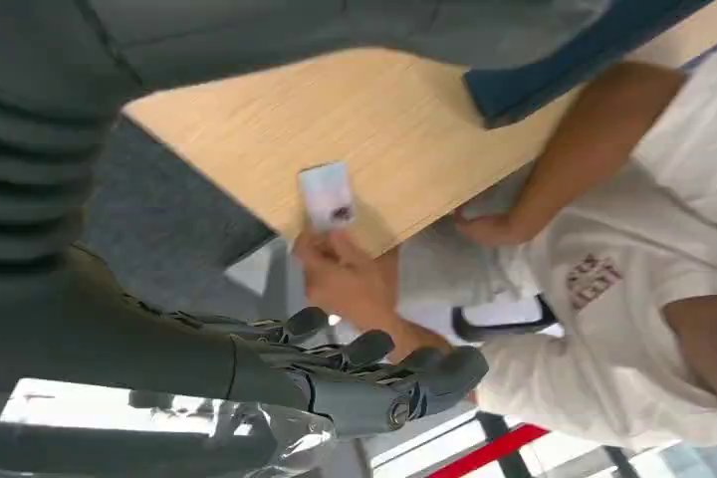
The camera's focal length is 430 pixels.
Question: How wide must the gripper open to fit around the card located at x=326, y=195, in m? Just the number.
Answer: 0.06

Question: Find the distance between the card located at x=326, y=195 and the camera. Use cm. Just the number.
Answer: 52

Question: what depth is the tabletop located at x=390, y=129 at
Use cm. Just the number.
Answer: 48

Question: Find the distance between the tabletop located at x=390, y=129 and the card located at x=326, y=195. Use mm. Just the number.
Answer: 109

